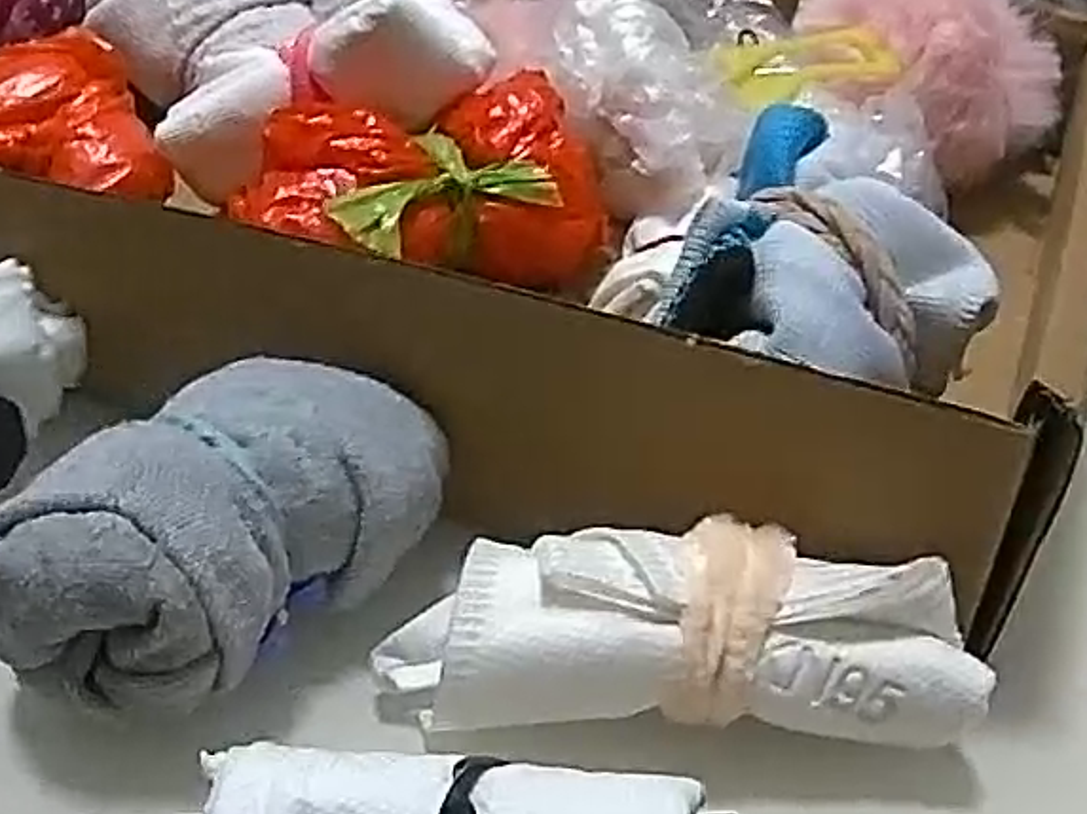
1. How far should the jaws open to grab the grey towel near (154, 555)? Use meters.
0.033 meters
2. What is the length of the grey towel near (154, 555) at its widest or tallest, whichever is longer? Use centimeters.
6.7 centimeters
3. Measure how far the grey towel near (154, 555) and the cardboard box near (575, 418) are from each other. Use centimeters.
6.8 centimeters
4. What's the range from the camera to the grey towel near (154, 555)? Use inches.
6.7 inches
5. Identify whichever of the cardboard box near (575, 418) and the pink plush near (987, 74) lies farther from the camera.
the pink plush
